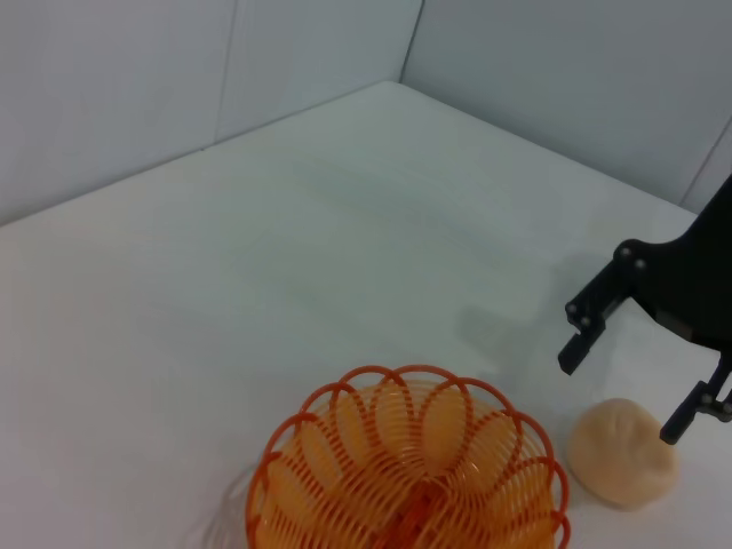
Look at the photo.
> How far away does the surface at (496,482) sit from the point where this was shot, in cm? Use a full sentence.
The surface at (496,482) sits 35.9cm from the camera.
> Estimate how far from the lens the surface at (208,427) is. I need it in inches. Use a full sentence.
The depth of the surface at (208,427) is 14.5in.
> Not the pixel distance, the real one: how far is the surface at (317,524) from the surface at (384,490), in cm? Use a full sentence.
The straight-line distance between the surface at (317,524) and the surface at (384,490) is 4.1cm.
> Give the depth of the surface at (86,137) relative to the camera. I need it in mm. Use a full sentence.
Looking through the camera, the surface at (86,137) is about 483mm away.
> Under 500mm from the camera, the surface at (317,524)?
Yes.
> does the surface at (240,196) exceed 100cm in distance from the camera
No.
